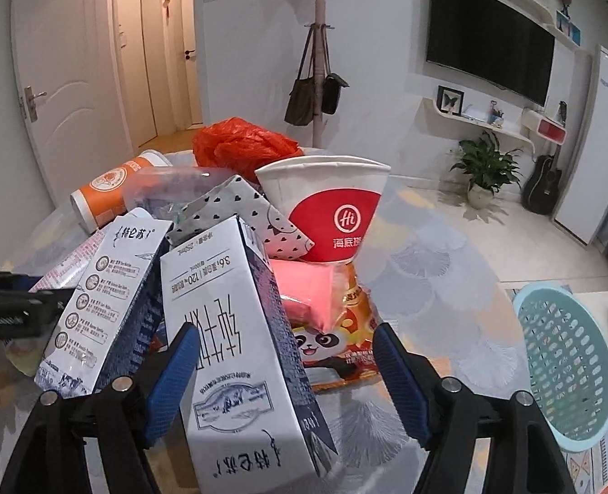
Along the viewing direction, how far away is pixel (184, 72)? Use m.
2.524 m
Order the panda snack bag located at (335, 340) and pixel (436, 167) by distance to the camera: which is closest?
the panda snack bag located at (335, 340)
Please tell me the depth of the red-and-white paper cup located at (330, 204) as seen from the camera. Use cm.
18.5 cm
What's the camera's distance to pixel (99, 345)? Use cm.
10.2 cm
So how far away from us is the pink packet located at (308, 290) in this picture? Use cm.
16.3 cm
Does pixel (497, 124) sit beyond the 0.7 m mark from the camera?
yes
